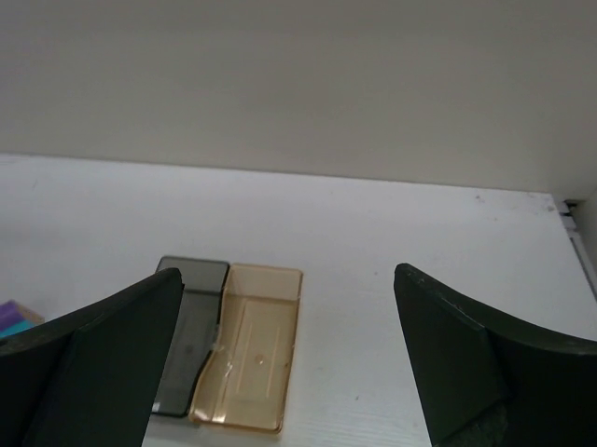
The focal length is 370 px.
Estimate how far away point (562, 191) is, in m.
0.546
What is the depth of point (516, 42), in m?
0.396
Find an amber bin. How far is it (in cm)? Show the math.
Pixel: (241, 390)
Edge pixels: (234, 428), (259, 267)
Size in pixels = √((259 - 234)² + (428 - 267)²) = 163 px
Actual size ≈ 15.8 cm
Depth = focal length · actual size / size in pixels = 370 · 15.8 / 163 = 35.9 cm
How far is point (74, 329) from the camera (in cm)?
8.5
